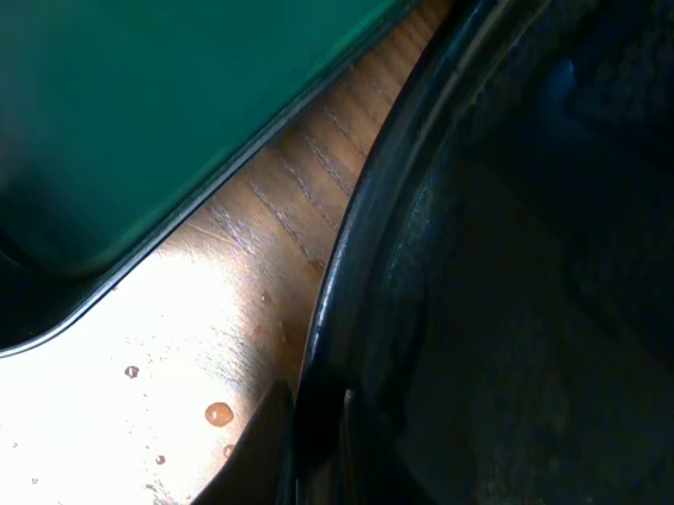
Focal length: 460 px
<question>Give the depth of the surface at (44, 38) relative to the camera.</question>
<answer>It's roughly 9.6 centimetres from the lens.</answer>
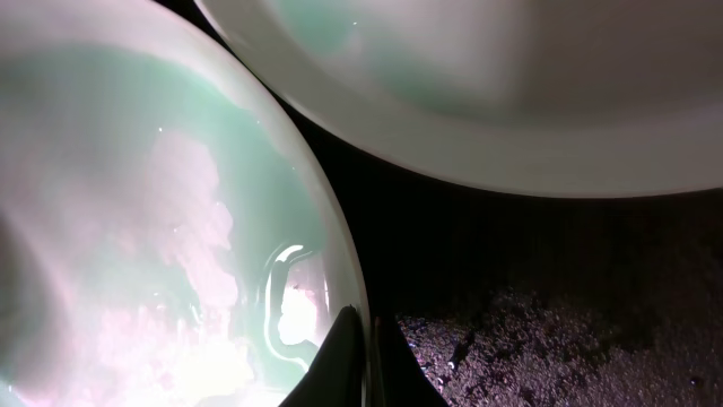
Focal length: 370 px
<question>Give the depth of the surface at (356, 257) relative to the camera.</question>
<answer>It's roughly 9.1 centimetres from the lens.</answer>
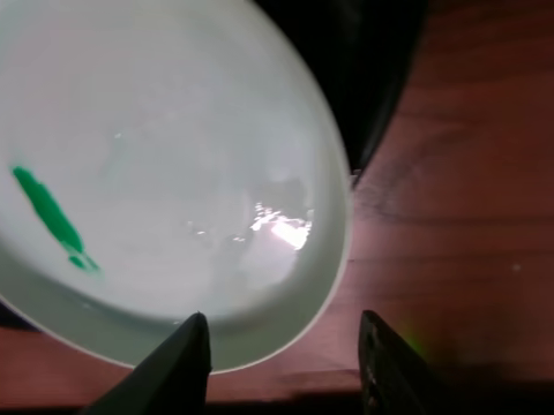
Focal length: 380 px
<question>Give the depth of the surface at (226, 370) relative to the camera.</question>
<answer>It's roughly 16.9 centimetres from the lens.</answer>
